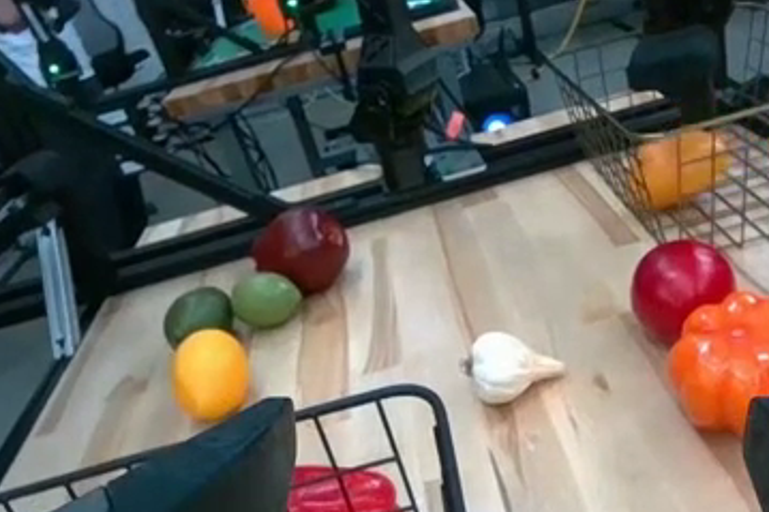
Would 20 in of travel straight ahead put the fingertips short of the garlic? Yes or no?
no
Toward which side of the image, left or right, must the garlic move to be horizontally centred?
left
